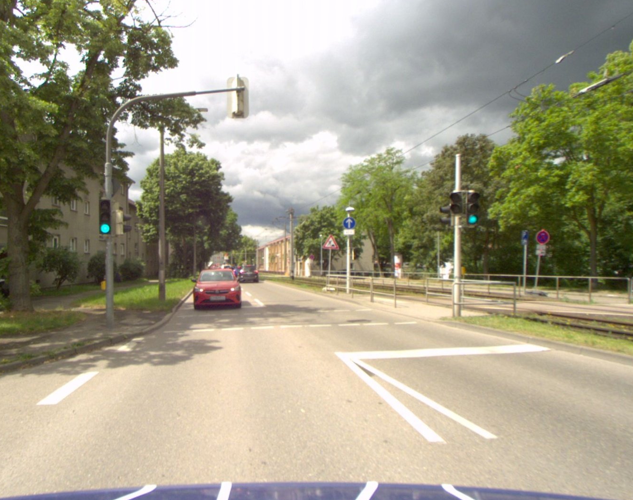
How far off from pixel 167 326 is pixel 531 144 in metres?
24.0

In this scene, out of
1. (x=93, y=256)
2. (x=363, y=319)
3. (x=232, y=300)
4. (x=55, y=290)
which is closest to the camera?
(x=363, y=319)

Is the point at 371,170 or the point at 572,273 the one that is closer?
the point at 572,273

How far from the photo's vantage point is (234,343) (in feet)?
28.6

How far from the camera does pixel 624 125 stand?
25.7 m

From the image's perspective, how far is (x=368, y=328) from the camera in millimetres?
10234

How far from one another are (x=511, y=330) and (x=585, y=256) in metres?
34.0

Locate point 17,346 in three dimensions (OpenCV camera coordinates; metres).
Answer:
(-5.95, 1.92, 7.46)

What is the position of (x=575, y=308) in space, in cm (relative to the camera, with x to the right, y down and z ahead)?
(775, 189, 1547)

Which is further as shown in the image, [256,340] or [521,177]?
[521,177]

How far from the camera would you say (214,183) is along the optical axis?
4150cm

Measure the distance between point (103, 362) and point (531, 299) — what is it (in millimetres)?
17473

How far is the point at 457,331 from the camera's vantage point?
10.1 metres

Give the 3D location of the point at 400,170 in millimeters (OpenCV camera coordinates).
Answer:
(8720, -8951, 52677)

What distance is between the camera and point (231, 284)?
15556 mm

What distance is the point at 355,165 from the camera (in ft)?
180

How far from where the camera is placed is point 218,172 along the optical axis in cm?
4178

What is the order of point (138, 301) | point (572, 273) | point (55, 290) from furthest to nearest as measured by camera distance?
point (572, 273), point (55, 290), point (138, 301)

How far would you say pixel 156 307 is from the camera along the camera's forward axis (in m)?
14.2

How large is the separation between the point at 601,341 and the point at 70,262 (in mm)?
21158

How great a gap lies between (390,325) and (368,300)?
17.7 feet

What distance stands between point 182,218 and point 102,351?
3651 cm
